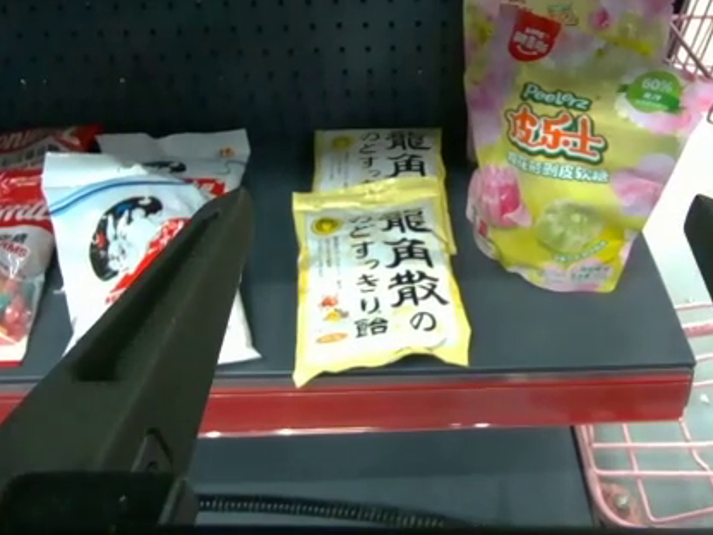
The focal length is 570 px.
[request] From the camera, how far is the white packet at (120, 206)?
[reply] The distance between the lens and the white packet at (120, 206) is 17 inches.
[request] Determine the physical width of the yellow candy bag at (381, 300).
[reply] The true width of the yellow candy bag at (381, 300) is 4 inches.
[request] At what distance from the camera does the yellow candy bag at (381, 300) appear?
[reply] In this image, the depth of the yellow candy bag at (381, 300) is roughly 16 inches.
